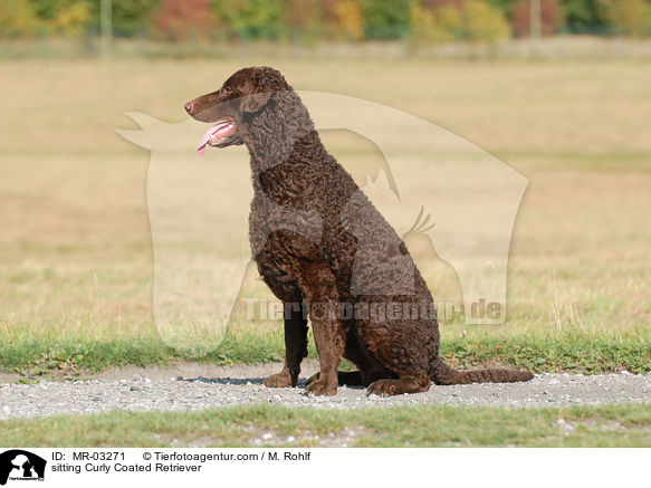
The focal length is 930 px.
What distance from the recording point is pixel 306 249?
6851mm

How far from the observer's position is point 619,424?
612cm

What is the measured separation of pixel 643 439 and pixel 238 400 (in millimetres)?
2906

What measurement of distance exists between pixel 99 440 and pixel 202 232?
53.7 feet

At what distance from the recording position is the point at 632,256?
1585 cm

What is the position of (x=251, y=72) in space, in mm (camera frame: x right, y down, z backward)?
(-542, -1265, -6871)

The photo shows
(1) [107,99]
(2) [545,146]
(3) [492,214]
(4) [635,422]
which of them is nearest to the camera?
(4) [635,422]

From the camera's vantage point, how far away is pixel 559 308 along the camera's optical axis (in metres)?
9.86

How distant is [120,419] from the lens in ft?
20.6

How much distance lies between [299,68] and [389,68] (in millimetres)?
6735

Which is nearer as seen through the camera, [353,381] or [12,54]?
[353,381]

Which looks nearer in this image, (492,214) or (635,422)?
(635,422)

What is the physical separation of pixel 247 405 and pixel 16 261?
12.8 meters

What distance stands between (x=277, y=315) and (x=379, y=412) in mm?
4128

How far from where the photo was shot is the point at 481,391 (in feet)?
23.9

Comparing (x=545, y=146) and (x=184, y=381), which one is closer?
(x=184, y=381)

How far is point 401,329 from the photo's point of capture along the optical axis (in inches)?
277

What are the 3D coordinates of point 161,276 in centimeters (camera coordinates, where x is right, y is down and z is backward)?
(-219, 43, -1246)

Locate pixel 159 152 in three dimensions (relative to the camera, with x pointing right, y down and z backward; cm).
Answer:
(-146, -80, -818)

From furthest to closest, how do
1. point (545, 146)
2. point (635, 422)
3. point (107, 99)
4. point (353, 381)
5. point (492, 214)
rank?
point (107, 99)
point (545, 146)
point (492, 214)
point (353, 381)
point (635, 422)

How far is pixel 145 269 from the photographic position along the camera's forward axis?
48.2ft

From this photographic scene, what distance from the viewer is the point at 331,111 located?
1259 cm

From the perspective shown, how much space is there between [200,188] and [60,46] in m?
42.7
